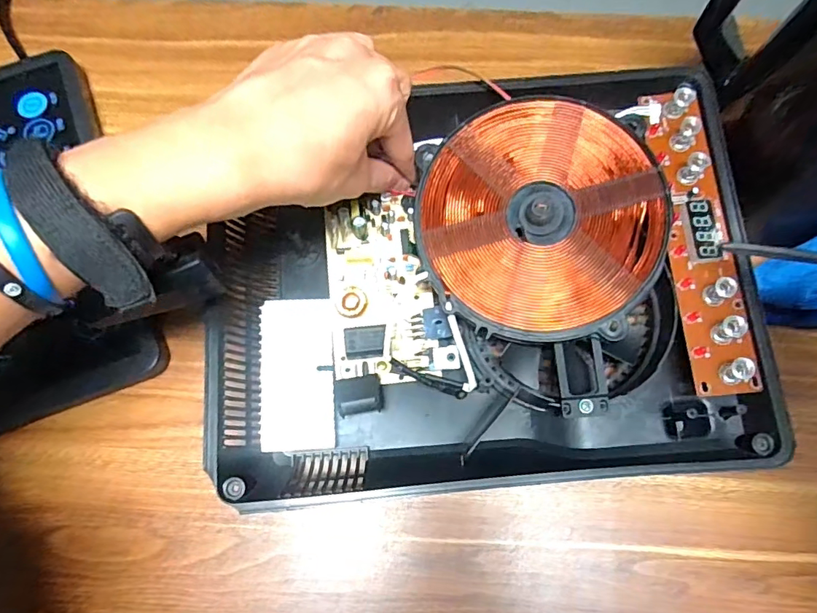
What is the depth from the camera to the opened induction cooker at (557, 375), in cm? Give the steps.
Opposite edges: (204, 332), (768, 332)
True span parallel to the image plane ≈ 37.4 cm
Apparent span = 768 - 204 = 564 px
Focal length ≈ 490 px
Distance from the camera = focal length × true span / apparent span = 490 × 37.4 / 564 = 32.5 cm
